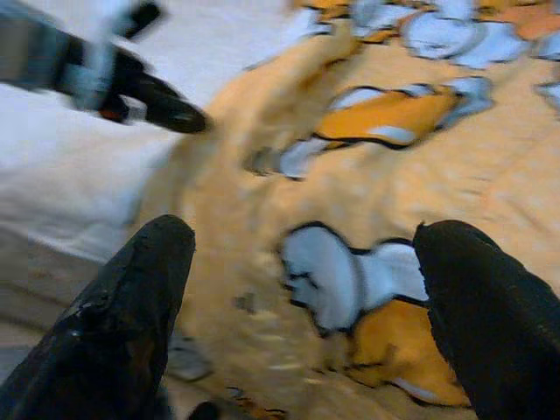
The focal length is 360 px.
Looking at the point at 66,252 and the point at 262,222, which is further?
the point at 66,252

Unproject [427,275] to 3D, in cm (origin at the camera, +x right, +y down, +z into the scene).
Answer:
(4.1, 1.9, 9.6)

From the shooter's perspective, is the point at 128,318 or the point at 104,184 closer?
the point at 128,318

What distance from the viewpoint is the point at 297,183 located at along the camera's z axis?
1.031 feet

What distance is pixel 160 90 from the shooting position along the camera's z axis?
1.033ft

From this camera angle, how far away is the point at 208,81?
1.623 feet

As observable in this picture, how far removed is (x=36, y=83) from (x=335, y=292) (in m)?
0.29

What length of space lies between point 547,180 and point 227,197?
28.3cm

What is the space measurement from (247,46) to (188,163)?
29.2cm

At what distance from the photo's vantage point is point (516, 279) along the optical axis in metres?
0.07

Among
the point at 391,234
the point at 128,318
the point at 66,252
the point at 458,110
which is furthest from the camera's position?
the point at 66,252

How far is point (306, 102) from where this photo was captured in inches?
14.68

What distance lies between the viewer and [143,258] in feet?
0.24

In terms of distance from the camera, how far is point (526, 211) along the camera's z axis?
0.29 meters

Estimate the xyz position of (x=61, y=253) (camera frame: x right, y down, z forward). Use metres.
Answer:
(-0.285, 0.061, 0.461)

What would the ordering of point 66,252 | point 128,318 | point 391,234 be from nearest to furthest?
point 128,318 < point 391,234 < point 66,252

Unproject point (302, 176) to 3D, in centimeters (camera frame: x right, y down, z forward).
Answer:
(2.1, -2.7, 31.7)

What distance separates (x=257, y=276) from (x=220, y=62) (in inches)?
14.06

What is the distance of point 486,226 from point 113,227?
1.263 feet

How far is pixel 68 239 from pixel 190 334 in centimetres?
20.0

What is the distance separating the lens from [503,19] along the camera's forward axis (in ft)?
1.63

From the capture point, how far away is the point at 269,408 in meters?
0.44
